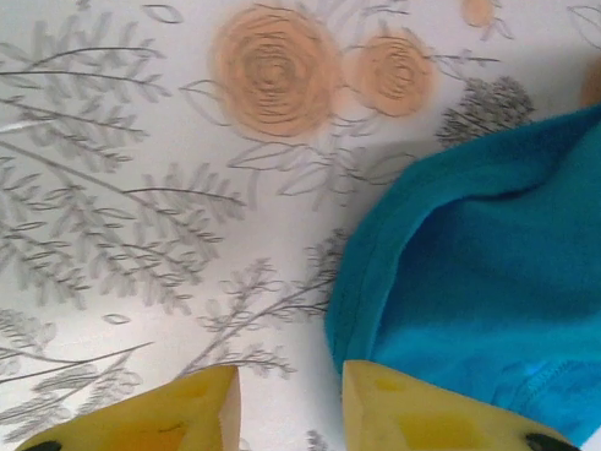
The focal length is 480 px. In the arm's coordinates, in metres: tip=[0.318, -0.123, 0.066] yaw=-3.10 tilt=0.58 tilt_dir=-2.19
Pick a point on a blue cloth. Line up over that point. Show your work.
Blue cloth: at (503, 278)
Where the gripper would land: (228, 329)
Error right in the picture: about 0.081 m
Error up in the picture: about 0.012 m
Picture right, in the arm's axes = (cos(yaw), sin(yaw)) = (cos(-3.10), sin(-3.10)) = (-0.999, -0.042)
Picture up, in the arm's axes = (-sin(yaw), cos(yaw)) = (0.042, -0.999)
Move = error right * picture right + error up * picture up = 0.081 * (-0.999, -0.042) + 0.012 * (0.042, -0.999) = (-0.080, -0.015) m
Target = tip + move = (0.318, -0.123) + (-0.080, -0.015) = (0.238, -0.138) m
Length of the move = sqrt((-0.080)^2 + (-0.015)^2) = 0.081 m
Lined up already (within 0.02 m)? 0.081 >= 0.02, so no
